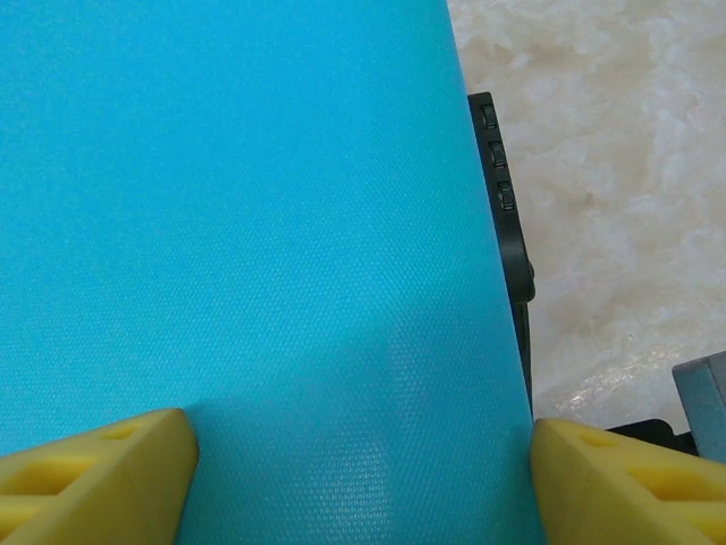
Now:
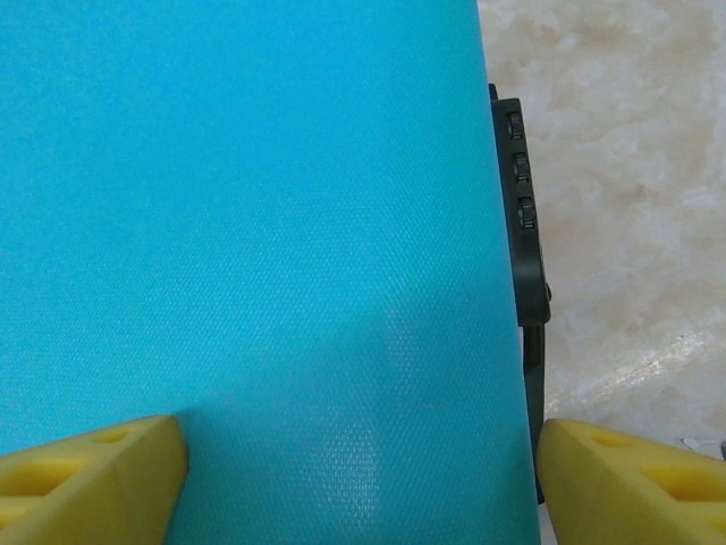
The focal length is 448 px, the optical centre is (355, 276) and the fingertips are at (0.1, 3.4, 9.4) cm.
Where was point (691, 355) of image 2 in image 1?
[640, 354]
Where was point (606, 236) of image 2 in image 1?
[558, 242]
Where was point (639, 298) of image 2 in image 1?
[590, 300]
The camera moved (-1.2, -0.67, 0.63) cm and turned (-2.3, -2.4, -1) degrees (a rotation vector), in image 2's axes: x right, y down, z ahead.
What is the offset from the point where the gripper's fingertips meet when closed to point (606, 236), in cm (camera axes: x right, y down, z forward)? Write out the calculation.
In image 1: (558, 242)
Lens distortion: small, but the parallax is too slight for a reliable depth
Depth by eye ≈ 28.6 cm
Right of the camera ≈ 16.2 cm
Down from the camera ≈ -2.6 cm
Offset = (right, down, depth) − fingertips = (16.2, -2.6, 28.6) − (0.1, 3.4, 9.4) = (16.1, -6.0, 19.2) cm
Would closing now pinch that exact spot? no
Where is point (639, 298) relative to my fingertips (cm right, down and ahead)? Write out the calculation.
In image 1: (590, 300)
Lens distortion: small
With the camera's turn undone = (590, 300) rotated by (2.3, 2.4, 1) degrees = (614, 287)
Disparity in x = 614 − 639 = -25 px
Pixels from centre = 614 − 355 = 259 px
Depth = (focal length × move right − pixels from centre × move ahead) / disparity = (448 × (-1.2) − 259 × 0.63) / (-25) = (-537.6 − 163.17) / (-25) = -700.77 / (-25) = 28.0 cm
Right of the camera ≈ 18.0 cm
Down from the camera ≈ 1.4 cm
Offset = (right, down, depth) − fingertips = (18.0, 1.4, 28.0) − (0.1, 3.4, 9.4) = (17.9, -2.0, 18.6) cm
Would closing now pinch that exact spot? no
